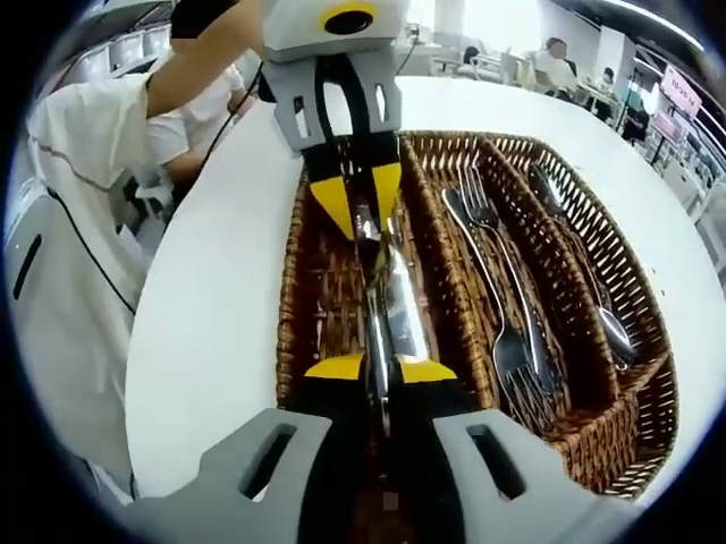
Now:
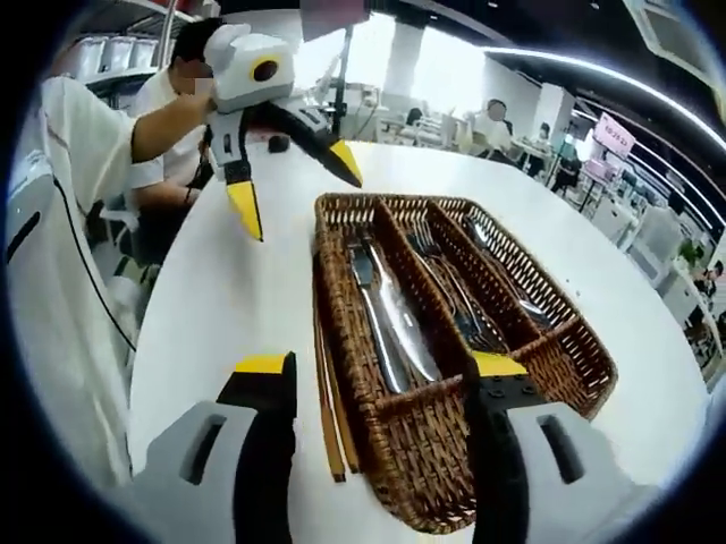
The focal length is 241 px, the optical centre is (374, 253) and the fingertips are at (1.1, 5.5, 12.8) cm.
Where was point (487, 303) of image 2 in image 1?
[555, 313]
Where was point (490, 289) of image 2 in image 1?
[564, 290]
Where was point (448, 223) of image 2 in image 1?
[509, 174]
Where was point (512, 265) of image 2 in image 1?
[595, 246]
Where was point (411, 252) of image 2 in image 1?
[441, 222]
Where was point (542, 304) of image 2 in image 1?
[628, 318]
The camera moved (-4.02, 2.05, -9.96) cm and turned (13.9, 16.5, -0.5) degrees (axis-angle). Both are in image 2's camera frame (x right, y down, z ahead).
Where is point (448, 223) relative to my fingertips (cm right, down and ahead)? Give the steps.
Match in image 1: (509, 174)
Lens distortion: too large to triangulate
Estimated depth ≈ 30.9 cm
Right of the camera ≈ 9.9 cm
Down from the camera ≈ -4.0 cm
From the fingertips = (right, down, depth) − fingertips = (9.9, -4.0, 30.9) − (1.1, 5.5, 12.8) = (8.8, -9.5, 18.1) cm
Between the fingers? no
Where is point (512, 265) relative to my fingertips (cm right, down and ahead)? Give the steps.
Match in image 1: (595, 246)
Lens distortion: too large to triangulate
Estimated depth ≈ 30.0 cm
Right of the camera ≈ 19.4 cm
Down from the camera ≈ 1.7 cm
From the fingertips = (right, down, depth) − fingertips = (19.4, 1.7, 30.0) − (1.1, 5.5, 12.8) = (18.3, -3.8, 17.2) cm
Between the fingers? no
